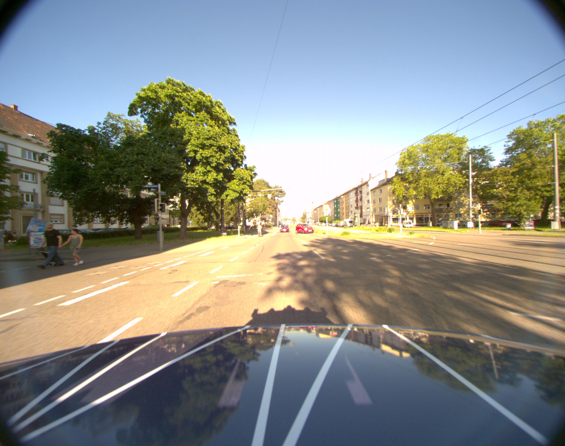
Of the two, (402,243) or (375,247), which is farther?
(402,243)

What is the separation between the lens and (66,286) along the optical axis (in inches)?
224

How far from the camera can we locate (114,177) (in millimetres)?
14189

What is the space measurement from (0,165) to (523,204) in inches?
2288

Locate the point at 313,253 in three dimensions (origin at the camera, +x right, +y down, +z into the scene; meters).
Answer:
(1.59, 1.47, 10.40)

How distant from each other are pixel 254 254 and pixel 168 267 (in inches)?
164

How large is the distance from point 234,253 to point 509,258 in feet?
39.6

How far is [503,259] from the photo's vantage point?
7598mm

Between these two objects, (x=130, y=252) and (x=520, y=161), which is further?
(x=520, y=161)

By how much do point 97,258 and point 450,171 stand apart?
185 ft

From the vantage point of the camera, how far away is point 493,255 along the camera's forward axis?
8375 millimetres

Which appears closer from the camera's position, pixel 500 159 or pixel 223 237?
pixel 223 237

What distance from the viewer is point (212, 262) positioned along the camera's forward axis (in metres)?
8.79

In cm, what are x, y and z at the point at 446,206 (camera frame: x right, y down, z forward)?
(4393, -490, 5335)

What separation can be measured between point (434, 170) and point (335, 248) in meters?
43.8

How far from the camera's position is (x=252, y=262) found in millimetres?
8579

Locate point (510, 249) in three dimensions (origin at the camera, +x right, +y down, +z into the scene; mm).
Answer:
(11730, 1222, 10238)

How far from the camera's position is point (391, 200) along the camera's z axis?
56.9m

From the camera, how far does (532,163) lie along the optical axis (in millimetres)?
27140

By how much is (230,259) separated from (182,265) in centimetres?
203

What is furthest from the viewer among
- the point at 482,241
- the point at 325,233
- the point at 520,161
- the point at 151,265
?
the point at 520,161

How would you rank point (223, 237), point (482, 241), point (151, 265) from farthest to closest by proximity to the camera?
point (223, 237) → point (482, 241) → point (151, 265)

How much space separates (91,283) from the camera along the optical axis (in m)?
5.87
